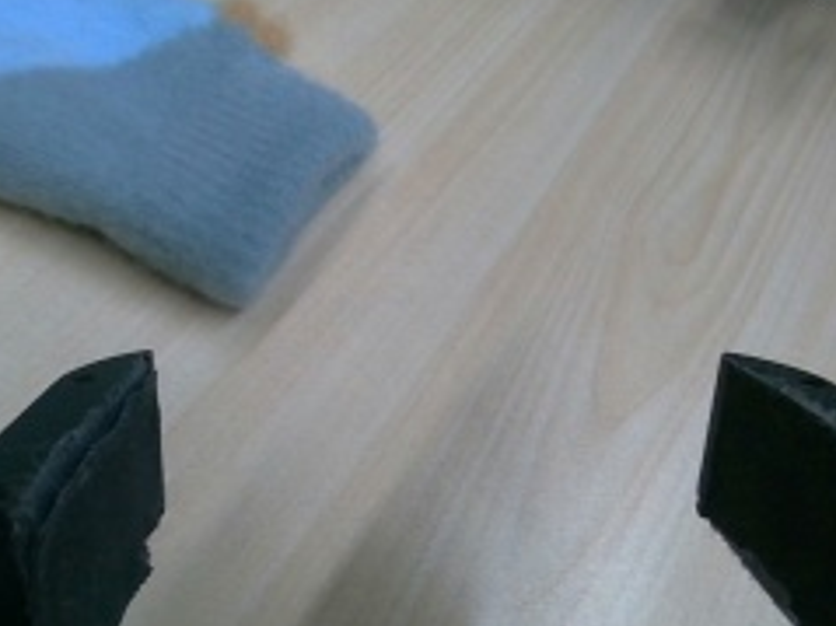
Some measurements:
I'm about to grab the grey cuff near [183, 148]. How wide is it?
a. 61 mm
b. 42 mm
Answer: a.
